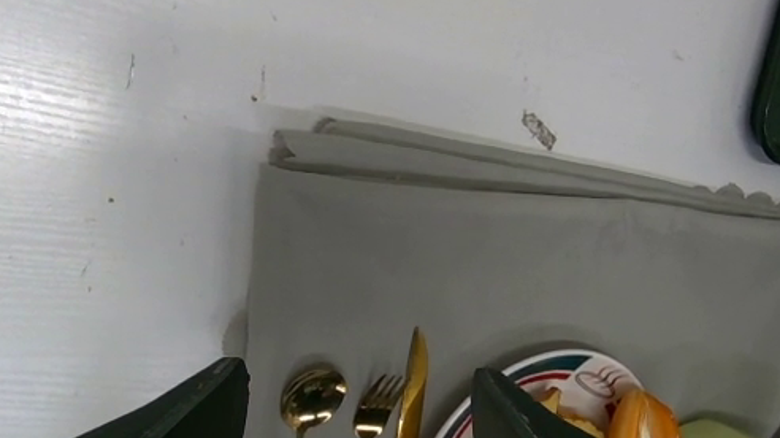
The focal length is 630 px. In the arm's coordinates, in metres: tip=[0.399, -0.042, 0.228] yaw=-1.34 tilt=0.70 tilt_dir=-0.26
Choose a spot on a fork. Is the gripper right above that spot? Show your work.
Fork: pixel (378, 402)
Going straight down, the gripper lands at: (227, 237)
Offset right in the image ≈ 0.085 m
Offset up in the image ≈ -0.109 m
Image right, in the arm's axes = (cos(yaw), sin(yaw)) = (cos(-1.34), sin(-1.34)) = (0.229, -0.973)
Image up, in the arm's axes = (-sin(yaw), cos(yaw)) = (0.973, 0.229)
Move = offset right · image right + offset up · image up = 0.085 · (0.229, -0.973) + (-0.109) · (0.973, 0.229) = (-0.087, -0.108) m
Goal = tip + move = (0.399, -0.042) + (-0.087, -0.108) = (0.312, -0.150) m
Length of the move = √((-0.087)² + (-0.108)²) = 0.139 m
Lined up (within 0.02 m)? 0.139 ≥ 0.02, so no
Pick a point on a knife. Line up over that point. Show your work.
Knife: pixel (417, 367)
Going straight down, the gripper lands at: (227, 237)
Offset right in the image ≈ 0.113 m
Offset up in the image ≈ -0.090 m
Image right, in the arm's axes = (cos(yaw), sin(yaw)) = (cos(-1.34), sin(-1.34)) = (0.229, -0.973)
Image up, in the arm's axes = (-sin(yaw), cos(yaw)) = (0.973, 0.229)
Move = offset right · image right + offset up · image up = 0.113 · (0.229, -0.973) + (-0.090) · (0.973, 0.229) = (-0.062, -0.131) m
Goal = tip + move = (0.399, -0.042) + (-0.062, -0.131) = (0.337, -0.173) m
Length of the move = √((-0.062)² + (-0.131)²) = 0.145 m
Lined up already (within 0.02 m)? 0.145 ≥ 0.02, so no
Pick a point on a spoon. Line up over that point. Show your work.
Spoon: pixel (311, 399)
Going straight down, the gripper lands at: (227, 237)
Offset right in the image ≈ 0.041 m
Offset up in the image ≈ -0.097 m
Image right, in the arm's axes = (cos(yaw), sin(yaw)) = (cos(-1.34), sin(-1.34)) = (0.229, -0.973)
Image up, in the arm's axes = (-sin(yaw), cos(yaw)) = (0.973, 0.229)
Move = offset right · image right + offset up · image up = 0.041 · (0.229, -0.973) + (-0.097) · (0.973, 0.229) = (-0.085, -0.062) m
Goal = tip + move = (0.399, -0.042) + (-0.085, -0.062) = (0.314, -0.104) m
Length of the move = √((-0.085)² + (-0.062)²) = 0.105 m
Lined up already (within 0.02 m)? 0.105 ≥ 0.02, so no
